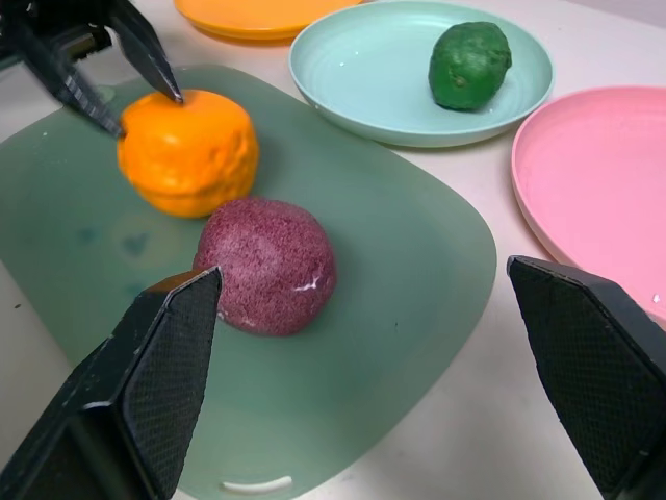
(1) Give me the range from the camera to point (343,95).
Solution: ~31.5 centimeters.
(2) Estimate depth: point (328,392).
Solution: ~17.8 centimeters.
(3) From where this photo was taken, how far away is point (558,214)?
Solution: ~23.2 centimeters.
(4) So how much further back is point (493,190) than point (370,445), then?
Solution: ~8.8 centimeters.
(5) If I'm looking through this camera, how far away is point (255,146)?
Solution: ~22.9 centimeters.
(6) Checking: how far is point (162,463) from my camera right now?
Solution: ~6.5 centimeters.
(7) Find the real distance, not the image one, between point (162,463) and point (343,95).
Solution: ~29.5 centimeters.
(8) I'm wondering how far point (558,214) is from point (255,146).
Solution: ~17.5 centimeters.
